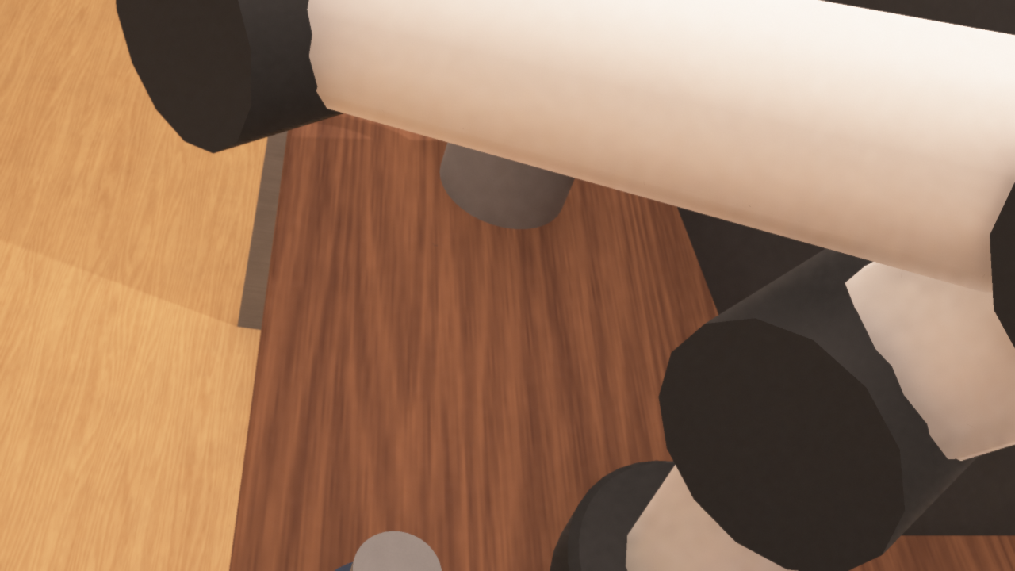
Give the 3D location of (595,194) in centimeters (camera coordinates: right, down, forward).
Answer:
(5.9, -6.1, 72.0)

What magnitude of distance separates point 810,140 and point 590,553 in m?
0.24

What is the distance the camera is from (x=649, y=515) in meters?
0.47

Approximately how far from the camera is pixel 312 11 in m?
0.38

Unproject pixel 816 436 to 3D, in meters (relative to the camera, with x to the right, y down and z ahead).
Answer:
(0.100, 0.049, 0.351)

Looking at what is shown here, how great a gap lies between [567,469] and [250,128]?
253 millimetres

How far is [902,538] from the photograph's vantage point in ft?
1.93

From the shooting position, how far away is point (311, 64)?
394mm

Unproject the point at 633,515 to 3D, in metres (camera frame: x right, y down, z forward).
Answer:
(0.059, 0.107, 0.503)

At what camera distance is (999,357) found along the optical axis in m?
0.31

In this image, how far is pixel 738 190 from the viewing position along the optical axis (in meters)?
0.33

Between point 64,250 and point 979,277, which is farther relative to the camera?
point 64,250

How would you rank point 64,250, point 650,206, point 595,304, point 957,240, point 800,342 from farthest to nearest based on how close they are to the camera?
point 64,250, point 650,206, point 595,304, point 800,342, point 957,240

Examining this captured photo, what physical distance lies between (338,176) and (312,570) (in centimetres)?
26.7

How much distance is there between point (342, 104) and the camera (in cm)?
40.6

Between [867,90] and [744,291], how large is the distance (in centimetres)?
35.3

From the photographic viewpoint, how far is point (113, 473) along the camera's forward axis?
1245 millimetres

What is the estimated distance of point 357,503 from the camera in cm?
50.7

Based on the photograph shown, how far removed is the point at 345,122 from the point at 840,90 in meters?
0.45

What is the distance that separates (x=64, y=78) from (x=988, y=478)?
152.6cm

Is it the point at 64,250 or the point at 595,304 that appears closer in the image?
the point at 595,304

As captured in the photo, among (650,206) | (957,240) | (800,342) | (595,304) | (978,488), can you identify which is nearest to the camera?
(957,240)

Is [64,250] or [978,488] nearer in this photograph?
[978,488]
